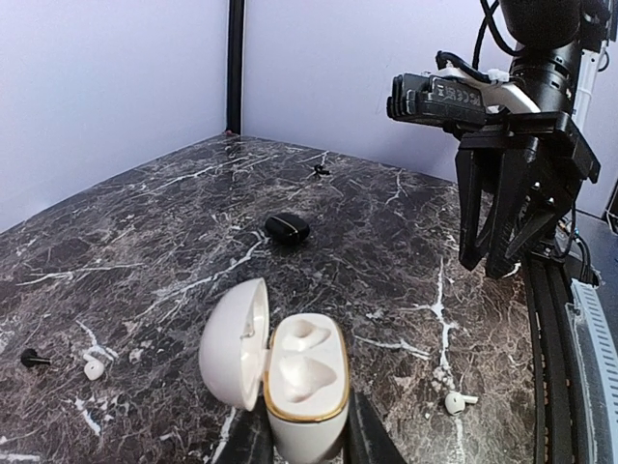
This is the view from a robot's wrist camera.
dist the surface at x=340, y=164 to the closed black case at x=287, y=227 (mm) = 314
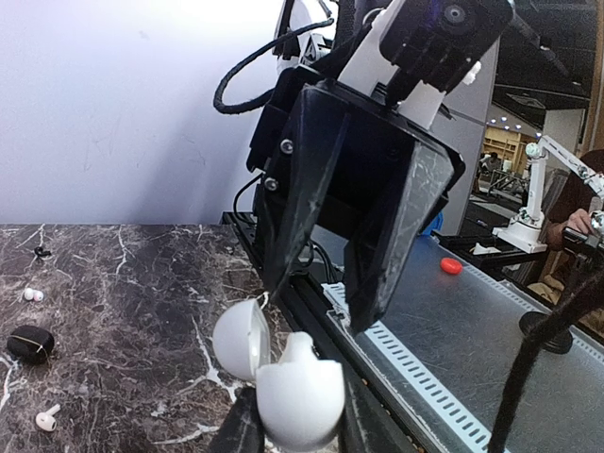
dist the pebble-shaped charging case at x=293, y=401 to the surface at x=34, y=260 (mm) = 536
